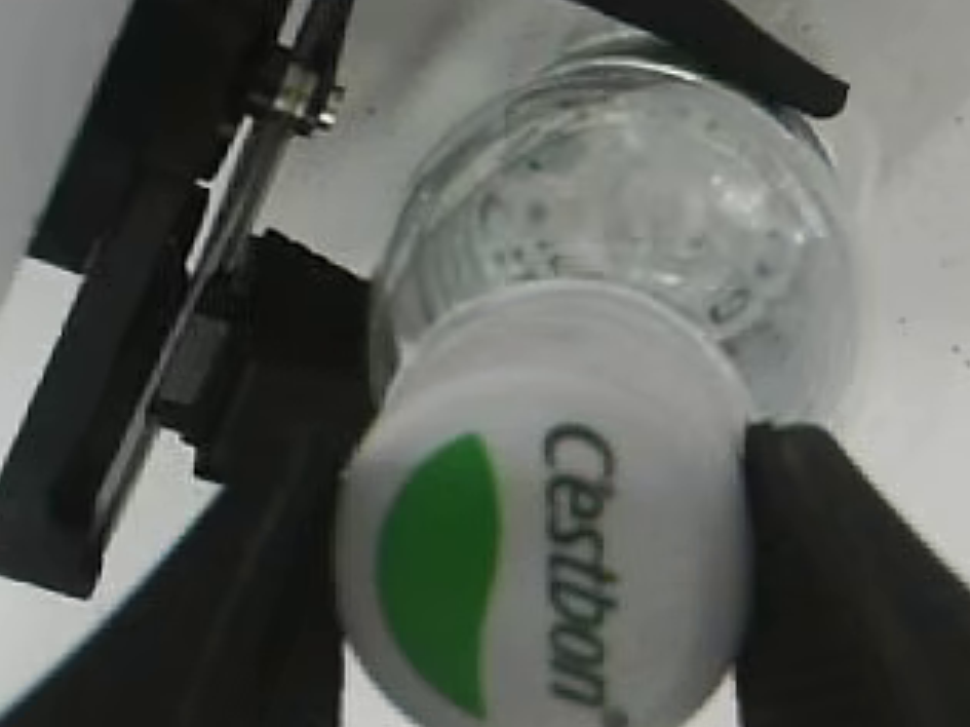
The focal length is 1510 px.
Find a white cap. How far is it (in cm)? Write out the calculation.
Position in the image: (543, 540)
Opposite edges: (337, 526), (746, 526)
Size in the image = 746 − 337 = 409 px
Actual size ≈ 2.8 cm
Depth = focal length × actual size ÷ size in the image = 1510 × 2.8 ÷ 409 = 10.3 cm
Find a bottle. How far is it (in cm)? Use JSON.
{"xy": [525, 633], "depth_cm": 9.9}
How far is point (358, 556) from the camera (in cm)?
10.1
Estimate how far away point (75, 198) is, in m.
0.19
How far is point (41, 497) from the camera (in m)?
0.21
